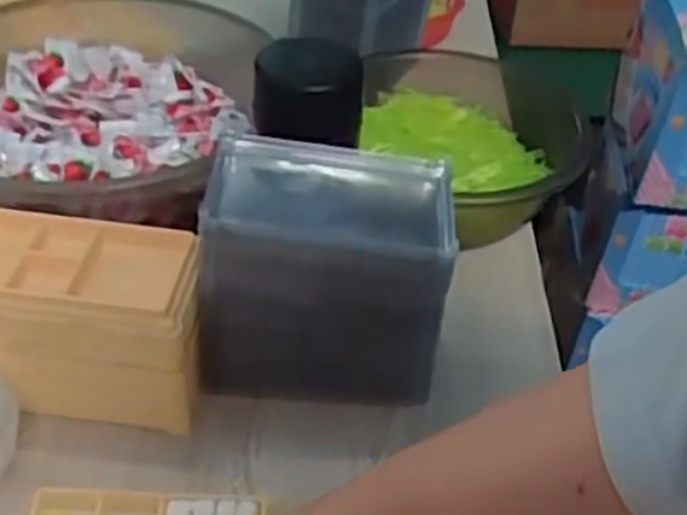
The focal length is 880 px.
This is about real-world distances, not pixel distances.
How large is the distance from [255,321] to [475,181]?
0.899ft

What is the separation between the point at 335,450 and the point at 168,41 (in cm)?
47.4

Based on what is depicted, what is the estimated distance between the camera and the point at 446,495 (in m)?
0.321

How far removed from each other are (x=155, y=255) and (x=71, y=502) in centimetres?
15.0

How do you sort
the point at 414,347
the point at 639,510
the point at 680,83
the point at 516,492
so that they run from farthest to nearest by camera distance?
the point at 680,83 > the point at 414,347 > the point at 516,492 > the point at 639,510

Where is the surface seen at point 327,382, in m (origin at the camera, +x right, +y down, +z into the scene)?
(-0.010, 0.079, 0.551)

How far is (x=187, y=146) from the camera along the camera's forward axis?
67.5 cm

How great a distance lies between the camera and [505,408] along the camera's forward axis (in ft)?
1.068

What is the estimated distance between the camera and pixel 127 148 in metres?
0.701

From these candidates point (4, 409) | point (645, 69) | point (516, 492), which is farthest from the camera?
point (645, 69)

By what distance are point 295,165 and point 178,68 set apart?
0.287m

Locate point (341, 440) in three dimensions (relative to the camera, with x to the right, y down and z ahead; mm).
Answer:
(-1, 114, 547)

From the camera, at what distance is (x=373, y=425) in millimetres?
558

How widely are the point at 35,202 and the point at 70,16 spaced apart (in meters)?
0.333

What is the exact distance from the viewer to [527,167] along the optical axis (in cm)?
75.6

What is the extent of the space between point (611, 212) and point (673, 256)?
0.221 feet

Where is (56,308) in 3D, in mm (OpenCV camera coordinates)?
(-157, 28, 485)

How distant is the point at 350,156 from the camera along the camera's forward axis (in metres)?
0.539

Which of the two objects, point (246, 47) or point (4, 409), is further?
point (246, 47)

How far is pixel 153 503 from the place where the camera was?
1.619 feet

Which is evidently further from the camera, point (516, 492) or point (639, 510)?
point (516, 492)

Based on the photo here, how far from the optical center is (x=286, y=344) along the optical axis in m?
0.532
